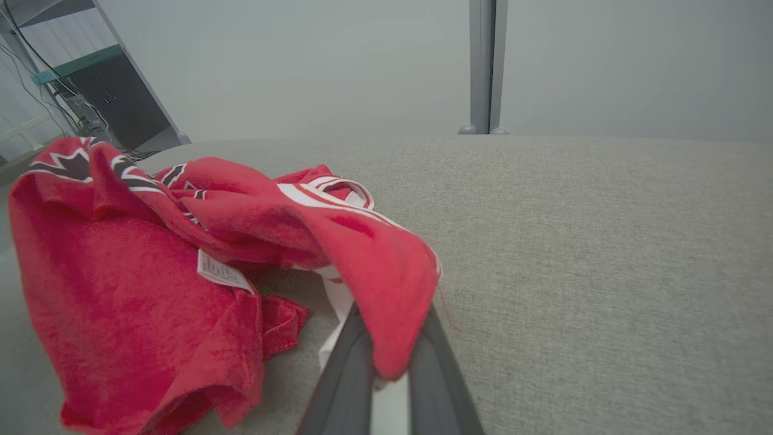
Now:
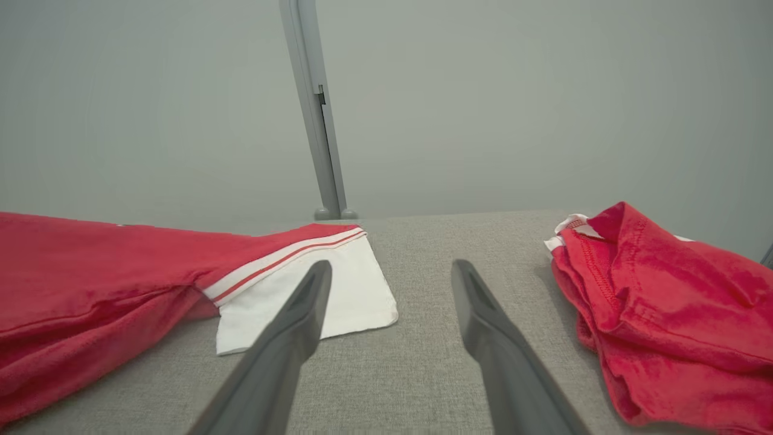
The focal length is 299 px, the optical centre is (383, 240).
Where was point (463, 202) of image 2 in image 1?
[662, 128]
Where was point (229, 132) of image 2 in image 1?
[382, 31]
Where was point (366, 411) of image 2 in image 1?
[628, 371]
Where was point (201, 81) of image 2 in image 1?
out of view
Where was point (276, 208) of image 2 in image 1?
[418, 123]
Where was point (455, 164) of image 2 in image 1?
[667, 73]
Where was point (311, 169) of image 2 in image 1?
[465, 77]
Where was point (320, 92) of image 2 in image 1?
out of view
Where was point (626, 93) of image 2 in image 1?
out of view
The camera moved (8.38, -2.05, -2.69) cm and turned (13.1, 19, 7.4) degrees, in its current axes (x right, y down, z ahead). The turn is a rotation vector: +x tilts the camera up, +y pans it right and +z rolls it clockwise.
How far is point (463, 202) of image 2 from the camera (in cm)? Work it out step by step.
Match in image 1: (662, 128)
Lens distortion: too large to triangulate
Depth ≈ 66.6 cm
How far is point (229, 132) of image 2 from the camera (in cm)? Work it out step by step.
Match in image 1: (382, 31)
Lens distortion: small
Corrected for the turn = (382, 31) rotated by (-13.1, -19, -7.4) degrees = (263, 118)
Parallax in x = 263 − 229 = 34 px
Pixels from centre = 263 − 383 = -120 px
Depth = (focal length × move right − pixels from centre × move ahead) ÷ parallax = (299 × 8.38 − (-120) × (-2.69)) ÷ 34 = (2505.62 − 322.8) ÷ 34 = 2182.82 ÷ 34 = 64.2 cm
